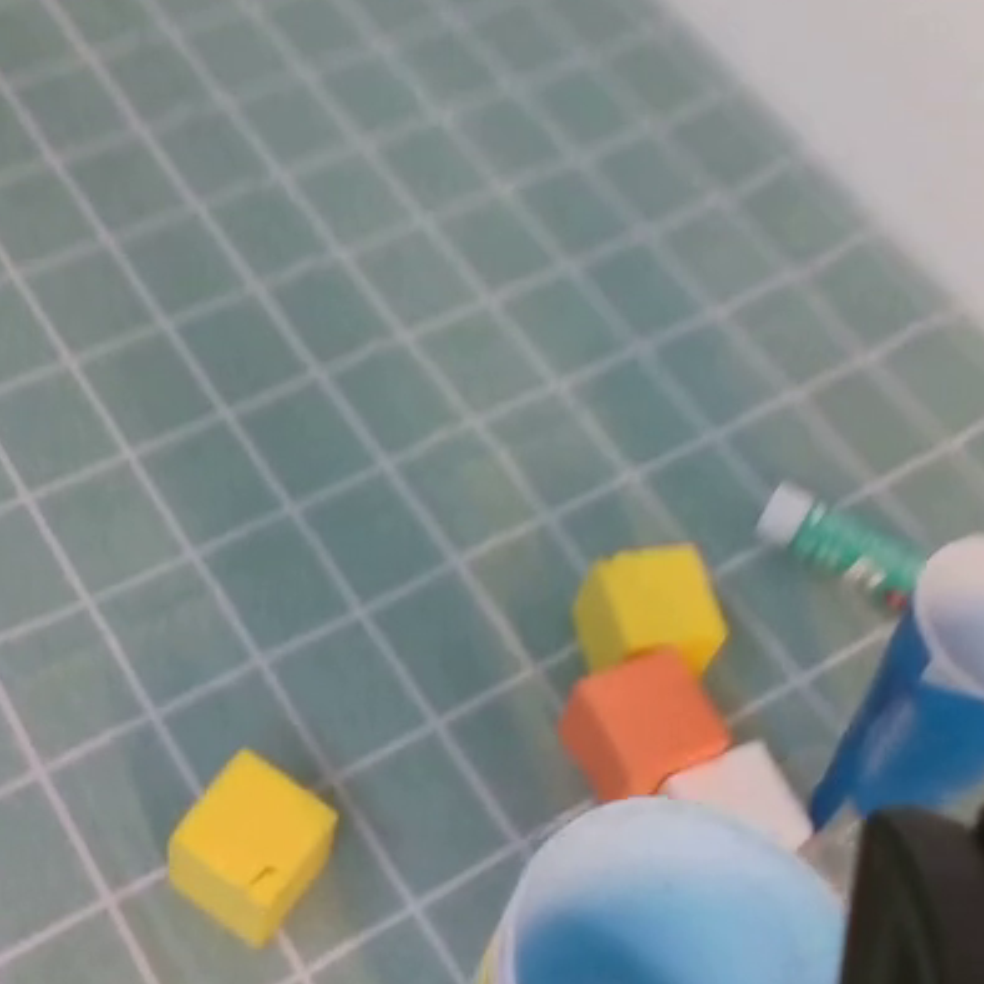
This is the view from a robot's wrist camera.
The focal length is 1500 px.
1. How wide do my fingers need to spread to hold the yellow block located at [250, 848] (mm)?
39 millimeters.
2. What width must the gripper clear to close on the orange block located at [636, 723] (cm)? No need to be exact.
4 centimeters.
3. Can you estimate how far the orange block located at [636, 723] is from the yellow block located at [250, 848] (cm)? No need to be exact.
12 centimeters.
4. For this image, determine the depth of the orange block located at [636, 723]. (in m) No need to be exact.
0.44 meters.
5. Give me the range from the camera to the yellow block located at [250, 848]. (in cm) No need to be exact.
42 centimeters.
